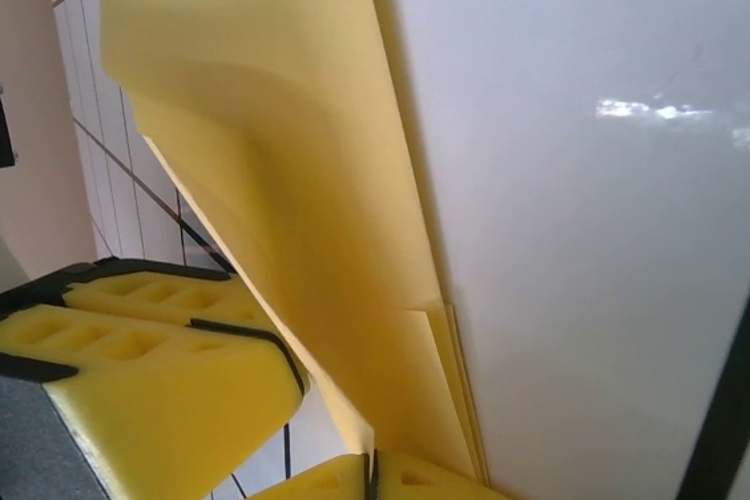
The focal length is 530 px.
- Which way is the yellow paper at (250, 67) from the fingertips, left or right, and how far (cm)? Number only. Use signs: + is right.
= -2.3
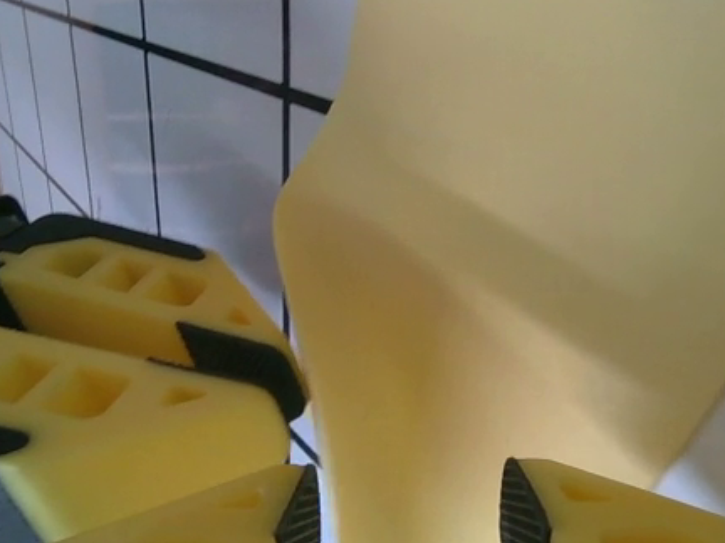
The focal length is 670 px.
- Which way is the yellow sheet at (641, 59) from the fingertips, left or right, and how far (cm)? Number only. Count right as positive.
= +3.1
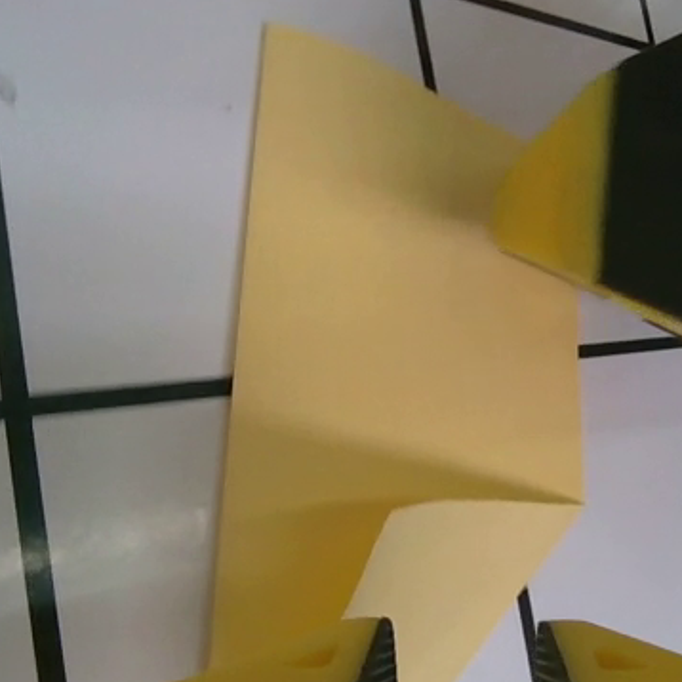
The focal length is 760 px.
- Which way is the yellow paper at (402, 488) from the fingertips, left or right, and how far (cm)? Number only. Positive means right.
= -1.3
